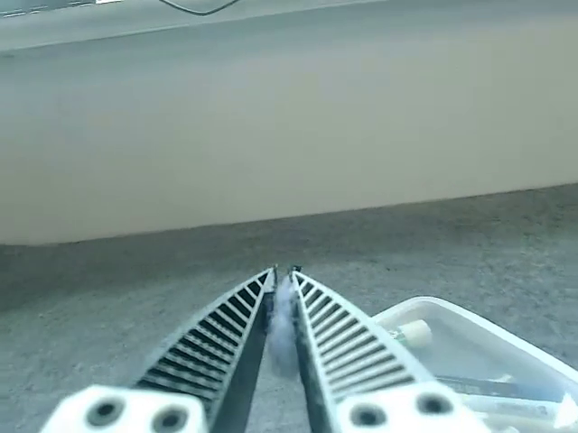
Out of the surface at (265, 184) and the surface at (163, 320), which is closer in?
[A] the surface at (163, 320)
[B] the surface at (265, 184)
A
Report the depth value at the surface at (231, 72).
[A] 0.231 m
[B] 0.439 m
B
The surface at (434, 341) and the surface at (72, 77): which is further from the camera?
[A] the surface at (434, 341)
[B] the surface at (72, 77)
B
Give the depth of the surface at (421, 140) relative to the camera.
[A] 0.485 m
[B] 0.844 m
A
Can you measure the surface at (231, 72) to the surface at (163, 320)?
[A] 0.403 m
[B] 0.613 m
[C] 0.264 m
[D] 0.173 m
C
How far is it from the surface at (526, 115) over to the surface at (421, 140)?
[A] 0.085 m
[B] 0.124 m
B
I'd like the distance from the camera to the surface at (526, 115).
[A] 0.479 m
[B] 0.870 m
A
